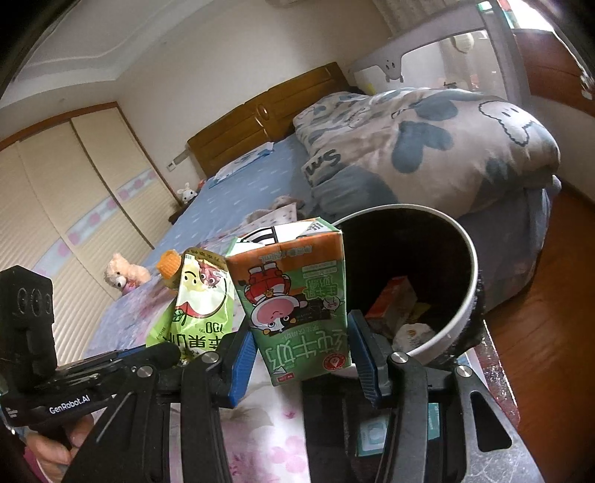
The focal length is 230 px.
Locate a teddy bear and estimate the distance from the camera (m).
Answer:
(123, 275), 0.640 m

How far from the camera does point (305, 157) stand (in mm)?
1100

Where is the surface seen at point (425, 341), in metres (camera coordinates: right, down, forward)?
(0.113, 0.080, 0.179)

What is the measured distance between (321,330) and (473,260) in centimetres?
13.8

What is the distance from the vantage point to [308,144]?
1.014 m

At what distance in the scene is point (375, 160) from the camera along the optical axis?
35.4cm

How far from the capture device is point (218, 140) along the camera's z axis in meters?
2.078

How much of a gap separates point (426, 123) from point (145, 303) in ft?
2.467

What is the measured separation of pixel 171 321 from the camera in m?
0.145

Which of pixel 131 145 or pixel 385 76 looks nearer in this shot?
pixel 385 76

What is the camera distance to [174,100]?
1799 millimetres

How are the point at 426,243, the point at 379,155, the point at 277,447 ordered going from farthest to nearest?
the point at 379,155
the point at 426,243
the point at 277,447

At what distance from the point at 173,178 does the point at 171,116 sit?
0.773m

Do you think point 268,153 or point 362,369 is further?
point 268,153

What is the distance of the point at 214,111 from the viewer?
1.937 metres

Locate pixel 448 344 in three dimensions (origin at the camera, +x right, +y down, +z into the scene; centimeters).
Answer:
(10.6, 6.5, 13.2)

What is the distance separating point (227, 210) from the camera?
103.4 centimetres

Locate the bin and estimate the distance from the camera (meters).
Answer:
[461,308], 0.128 meters

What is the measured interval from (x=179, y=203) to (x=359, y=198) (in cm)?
279.8
